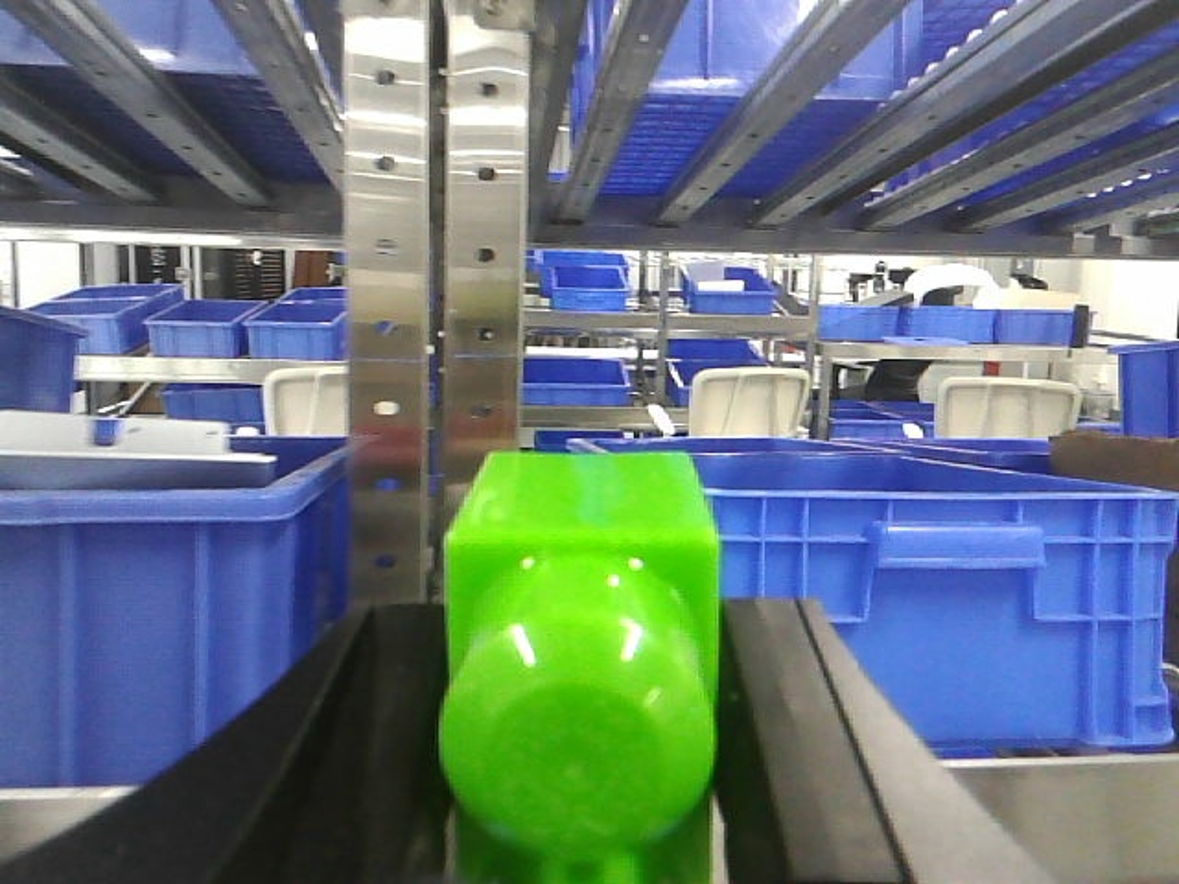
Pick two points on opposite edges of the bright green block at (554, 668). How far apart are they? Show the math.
Real size ≈ 2.7 cm
Edge pixels: (452, 668), (715, 668)
Size in pixels = 715 − 452 = 263 px
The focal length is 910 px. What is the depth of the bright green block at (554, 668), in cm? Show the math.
Distance from the camera = focal length × real size / size in pixels = 910 × 2.7 / 263 = 9.3 cm
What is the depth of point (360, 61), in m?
0.52
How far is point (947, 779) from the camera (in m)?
0.08
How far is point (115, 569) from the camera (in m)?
0.46
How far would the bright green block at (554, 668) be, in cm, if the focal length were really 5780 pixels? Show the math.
Distance from the camera = focal length × real size / size in pixels = 5780 × 2.7 / 263 = 59.3 cm
